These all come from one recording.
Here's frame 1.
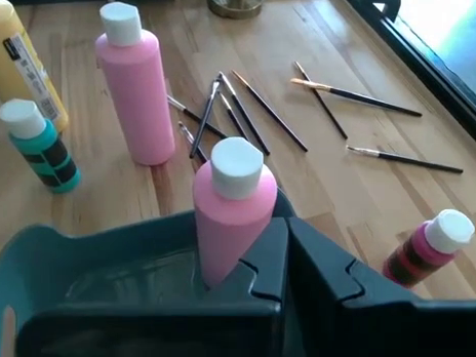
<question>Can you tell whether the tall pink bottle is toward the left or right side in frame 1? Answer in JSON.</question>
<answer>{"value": "left"}</answer>
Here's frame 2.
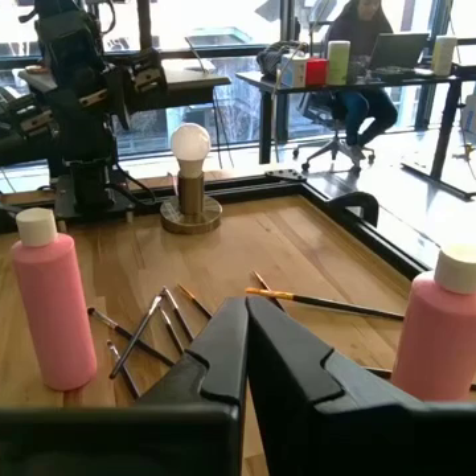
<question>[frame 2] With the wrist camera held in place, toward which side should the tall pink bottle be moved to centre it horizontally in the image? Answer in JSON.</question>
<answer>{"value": "right"}</answer>
